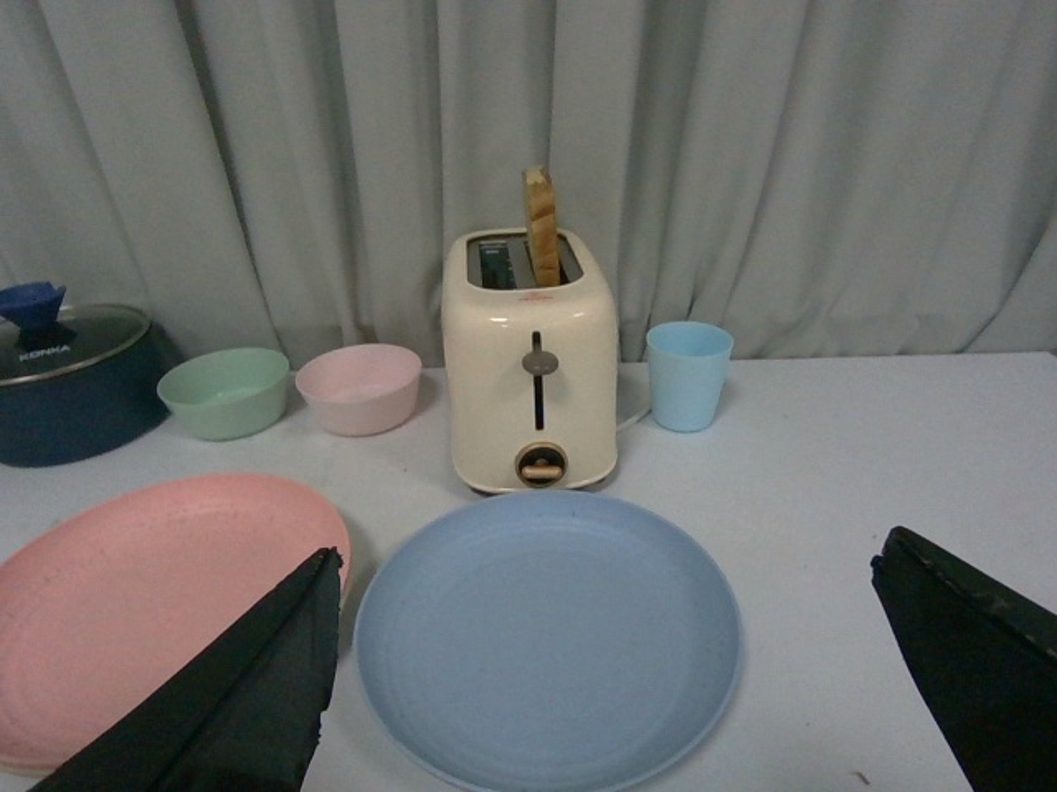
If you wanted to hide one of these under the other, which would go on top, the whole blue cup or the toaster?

the toaster

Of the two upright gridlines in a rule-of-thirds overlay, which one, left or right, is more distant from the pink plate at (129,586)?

right

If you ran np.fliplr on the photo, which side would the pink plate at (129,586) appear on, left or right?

right

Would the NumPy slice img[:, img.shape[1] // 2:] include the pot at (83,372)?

no

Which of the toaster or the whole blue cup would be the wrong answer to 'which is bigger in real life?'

the whole blue cup

